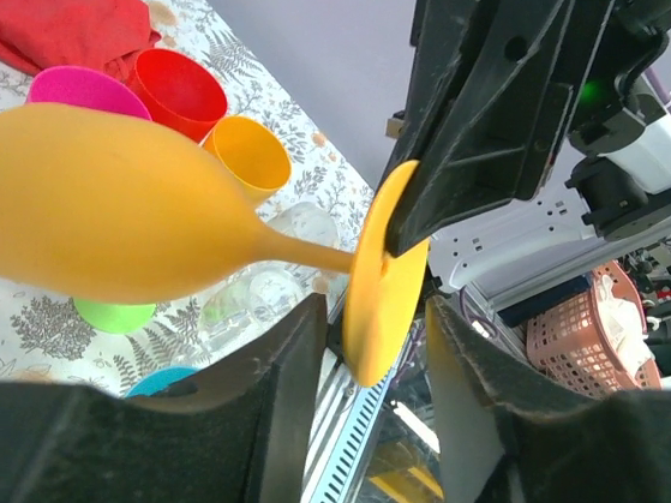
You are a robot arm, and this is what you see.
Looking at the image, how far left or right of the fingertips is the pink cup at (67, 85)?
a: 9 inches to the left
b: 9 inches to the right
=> a: 9 inches to the left
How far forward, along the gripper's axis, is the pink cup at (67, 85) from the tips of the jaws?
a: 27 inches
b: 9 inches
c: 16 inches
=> b: 9 inches
